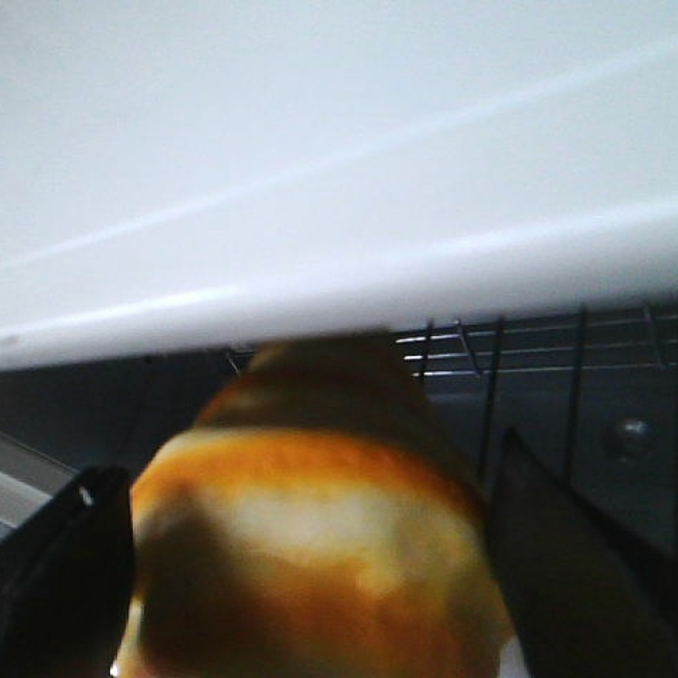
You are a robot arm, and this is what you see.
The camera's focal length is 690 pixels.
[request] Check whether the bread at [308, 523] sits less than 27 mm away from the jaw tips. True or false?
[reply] True.
